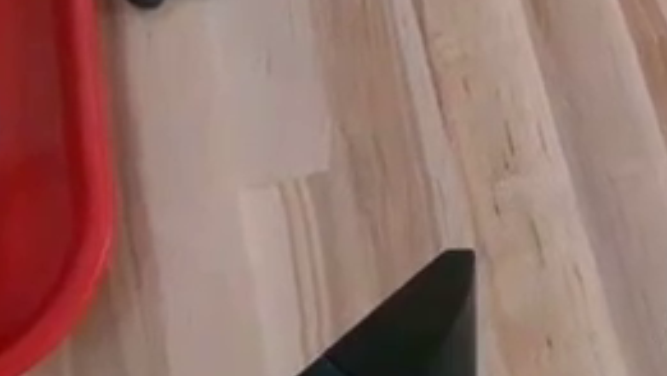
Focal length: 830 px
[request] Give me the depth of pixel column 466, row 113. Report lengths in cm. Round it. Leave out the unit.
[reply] 35
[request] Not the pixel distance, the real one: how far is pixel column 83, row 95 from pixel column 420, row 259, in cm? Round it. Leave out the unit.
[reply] 15
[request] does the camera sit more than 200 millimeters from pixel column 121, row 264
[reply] Yes
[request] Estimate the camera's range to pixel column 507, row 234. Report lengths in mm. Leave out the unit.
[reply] 332
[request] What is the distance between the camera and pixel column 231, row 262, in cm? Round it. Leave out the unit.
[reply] 34
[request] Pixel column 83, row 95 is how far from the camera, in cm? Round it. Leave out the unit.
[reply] 34
